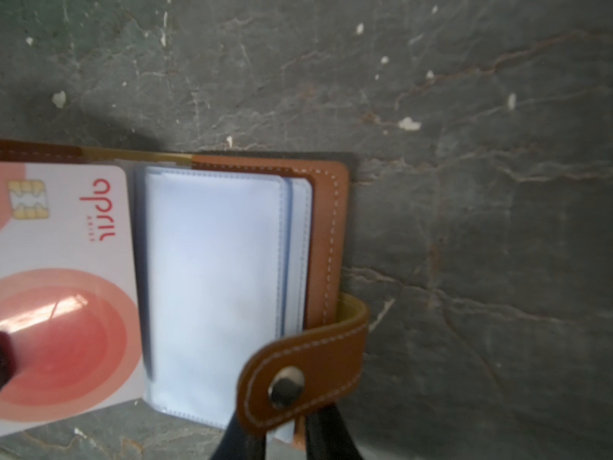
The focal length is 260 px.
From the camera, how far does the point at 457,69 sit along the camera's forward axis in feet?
0.26

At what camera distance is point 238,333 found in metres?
0.09

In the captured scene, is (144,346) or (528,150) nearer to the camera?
(528,150)

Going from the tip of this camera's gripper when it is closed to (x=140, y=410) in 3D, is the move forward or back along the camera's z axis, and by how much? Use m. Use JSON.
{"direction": "forward", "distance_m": 0.028}

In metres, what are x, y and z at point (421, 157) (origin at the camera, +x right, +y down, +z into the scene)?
(0.035, -0.021, 0.083)

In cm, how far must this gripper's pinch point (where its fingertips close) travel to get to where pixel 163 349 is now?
4.9

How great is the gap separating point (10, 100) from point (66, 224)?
0.297 feet

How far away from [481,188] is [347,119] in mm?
45

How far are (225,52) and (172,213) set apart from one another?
5.7 cm

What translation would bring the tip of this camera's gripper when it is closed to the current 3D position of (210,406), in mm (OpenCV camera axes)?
(-30, 14, 5)

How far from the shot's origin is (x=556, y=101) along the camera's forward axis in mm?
76

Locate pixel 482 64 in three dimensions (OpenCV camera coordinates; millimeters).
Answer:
(50, -44, 77)

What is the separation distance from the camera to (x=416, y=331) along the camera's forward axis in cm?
9.1

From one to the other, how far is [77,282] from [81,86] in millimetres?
79

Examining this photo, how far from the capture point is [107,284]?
8.5 cm

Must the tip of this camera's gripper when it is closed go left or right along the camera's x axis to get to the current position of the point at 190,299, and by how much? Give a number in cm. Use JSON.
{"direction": "left", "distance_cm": 3.5}

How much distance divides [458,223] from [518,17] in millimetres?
54

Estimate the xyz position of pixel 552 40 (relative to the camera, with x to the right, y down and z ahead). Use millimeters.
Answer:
(65, -47, 74)

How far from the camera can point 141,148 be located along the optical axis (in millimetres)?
101

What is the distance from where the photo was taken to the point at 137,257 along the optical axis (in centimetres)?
9.4

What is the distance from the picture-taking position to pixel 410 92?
0.268 feet

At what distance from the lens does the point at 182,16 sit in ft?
0.30

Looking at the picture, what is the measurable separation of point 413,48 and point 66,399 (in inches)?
6.33
